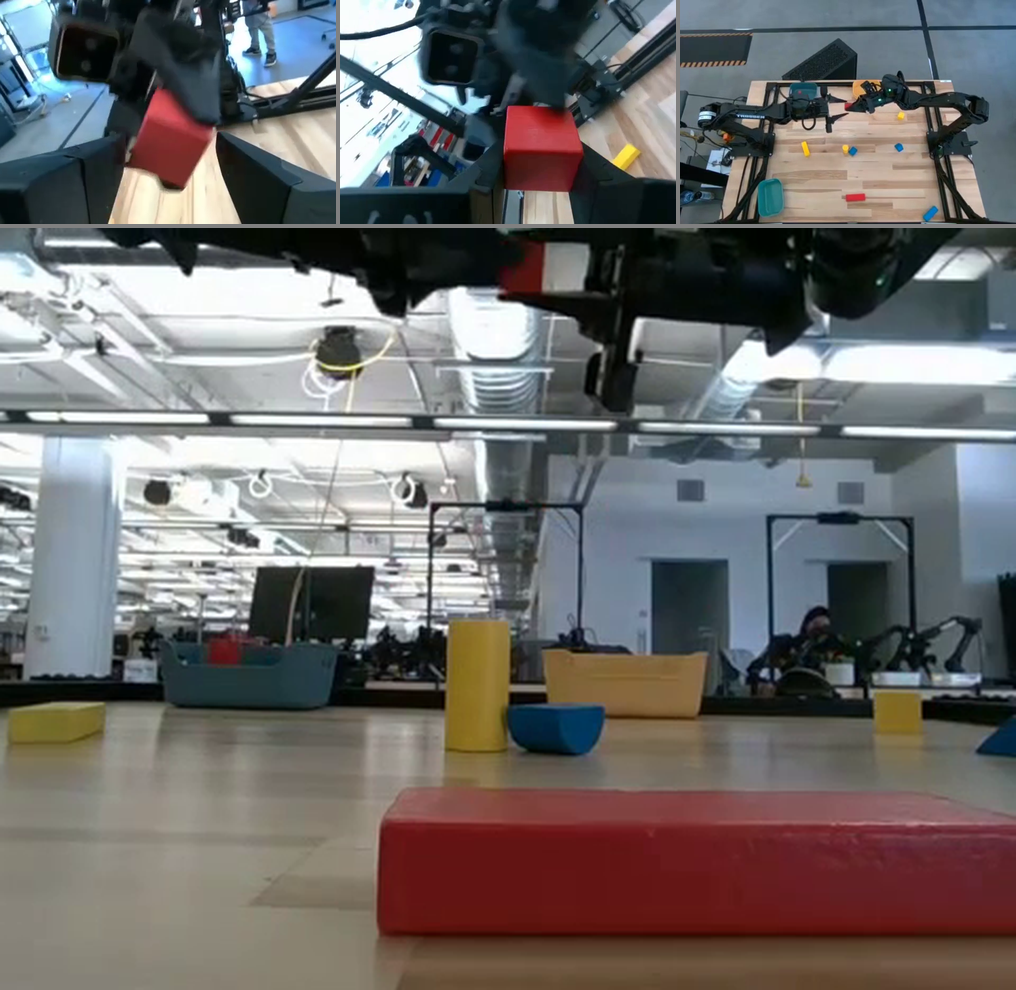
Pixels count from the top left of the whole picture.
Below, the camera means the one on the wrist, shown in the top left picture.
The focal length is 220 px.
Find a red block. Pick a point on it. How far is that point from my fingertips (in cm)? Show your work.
Where the fingertips would meet: at (170, 143), depth ≈ 11.0 cm
Red block: at (169, 143), depth ≈ 9.7 cm
Ahead = object depth - fingertip depth = 9.7 - 11.0 = -1.3 cm
Right of the fingertips ≈ -0.1 cm
Down from the fingertips ≈ -0.2 cm
Straight-line distance = √(ahead² + right² + down²) = √((-1.3)² + (-0.1)² + (-0.2)²) = 1.3 cm
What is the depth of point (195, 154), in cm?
9.6
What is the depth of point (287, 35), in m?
3.576
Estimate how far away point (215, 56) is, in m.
0.138
